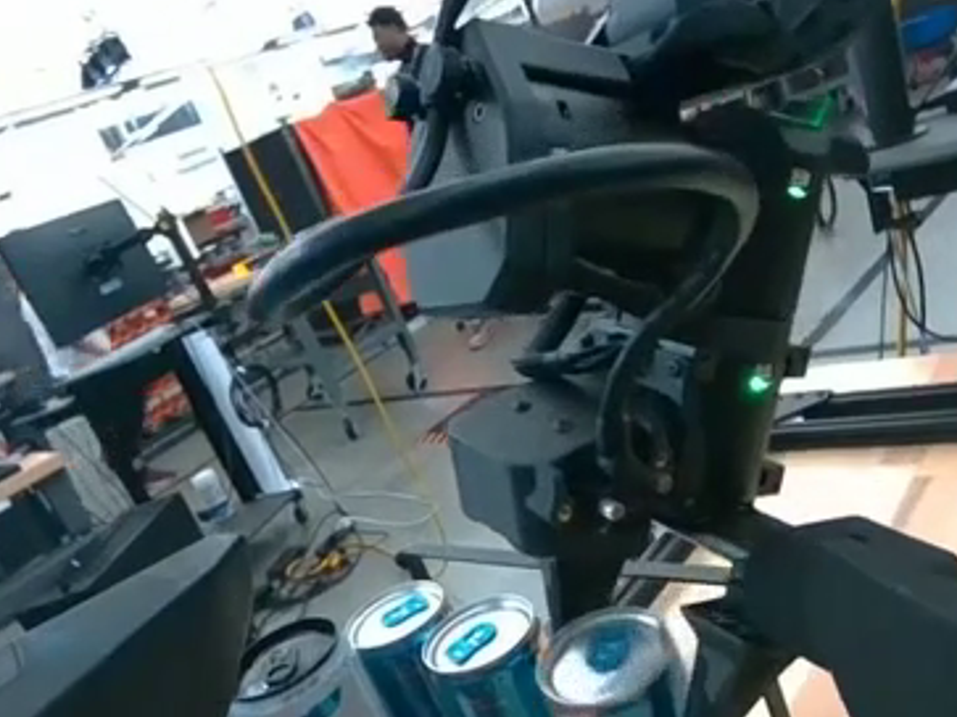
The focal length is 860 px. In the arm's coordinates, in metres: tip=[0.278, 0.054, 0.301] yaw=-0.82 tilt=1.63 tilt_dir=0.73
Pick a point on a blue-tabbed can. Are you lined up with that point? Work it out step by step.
Blue-tabbed can: pixel (615, 676)
Spot straight below the gripper: below the image
Gap right in the image ≈ 0.001 m
Gap up in the image ≈ 0.166 m
Image right, in the arm's axes = (cos(yaw), sin(yaw)) = (cos(-0.82), sin(-0.82)) = (0.682, -0.731)
Image up, in the arm's axes = (-sin(yaw), cos(yaw)) = (0.731, 0.682)
Move = gap right * image right + gap up * image up = 0.001 * (0.682, -0.731) + 0.166 * (0.731, 0.682) = (0.122, 0.112) m
Target = tip + move = (0.278, 0.054) + (0.122, 0.112) = (0.400, 0.166) m
Length of the move = sqrt(0.122^2 + 0.112^2) = 0.166 m
Lined up (within 0.02 m)? 0.166 >= 0.02, so no
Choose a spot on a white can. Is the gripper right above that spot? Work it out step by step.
White can: pixel (304, 707)
Spot straight below the gripper: below the image
Gap right in the image ≈ -0.123 m
Gap up in the image ≈ 0.200 m
Image right, in the arm's axes = (cos(yaw), sin(yaw)) = (cos(-0.82), sin(-0.82)) = (0.682, -0.731)
Image up, in the arm's axes = (-sin(yaw), cos(yaw)) = (0.731, 0.682)
Move = gap right * image right + gap up * image up = -0.123 * (0.682, -0.731) + 0.200 * (0.731, 0.682) = (0.062, 0.226) m
Target = tip + move = (0.278, 0.054) + (0.062, 0.226) = (0.340, 0.280) m
Length of the move = sqrt(0.062^2 + 0.226^2) = 0.234 m
Lined up (within 0.02 m)? 0.234 >= 0.02, so no
